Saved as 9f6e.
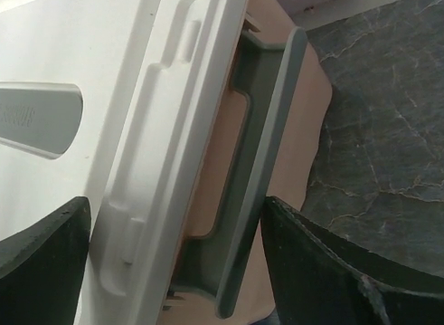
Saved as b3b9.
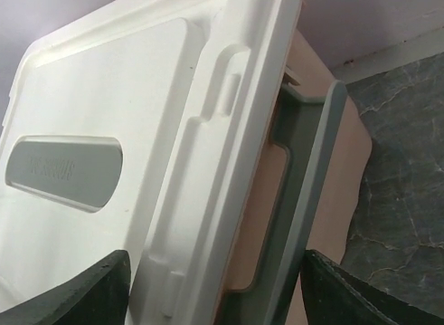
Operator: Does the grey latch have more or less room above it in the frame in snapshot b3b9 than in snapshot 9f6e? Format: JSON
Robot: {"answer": "more"}
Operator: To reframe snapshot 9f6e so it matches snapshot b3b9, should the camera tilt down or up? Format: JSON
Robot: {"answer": "up"}
